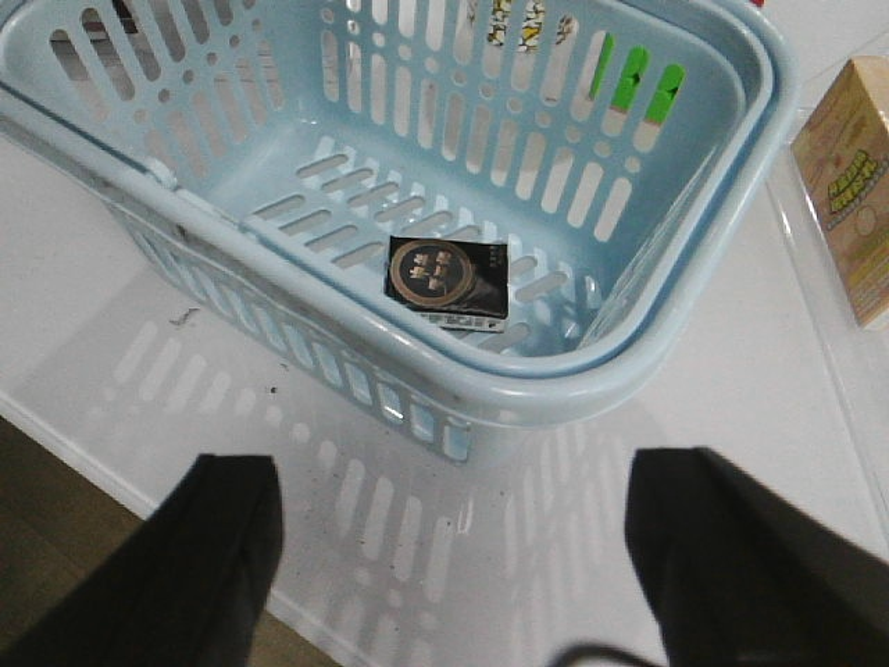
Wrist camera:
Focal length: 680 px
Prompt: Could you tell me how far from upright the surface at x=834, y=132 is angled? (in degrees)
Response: approx. 1°

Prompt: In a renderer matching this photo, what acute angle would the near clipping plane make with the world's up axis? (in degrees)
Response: approx. 61°

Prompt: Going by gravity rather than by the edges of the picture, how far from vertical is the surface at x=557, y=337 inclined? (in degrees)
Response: approx. 88°

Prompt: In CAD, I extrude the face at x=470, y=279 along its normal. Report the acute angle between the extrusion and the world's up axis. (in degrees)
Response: approx. 2°

